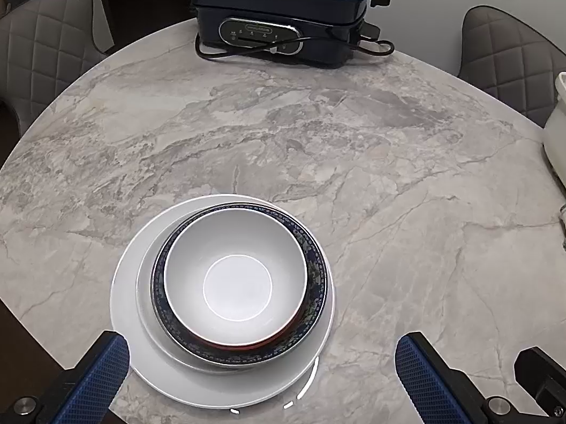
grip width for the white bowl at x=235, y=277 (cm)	11.2
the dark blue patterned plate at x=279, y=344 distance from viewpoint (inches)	9.7
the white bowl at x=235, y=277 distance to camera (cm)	28.3
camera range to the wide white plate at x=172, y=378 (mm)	274
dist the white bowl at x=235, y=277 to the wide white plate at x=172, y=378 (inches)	4.4
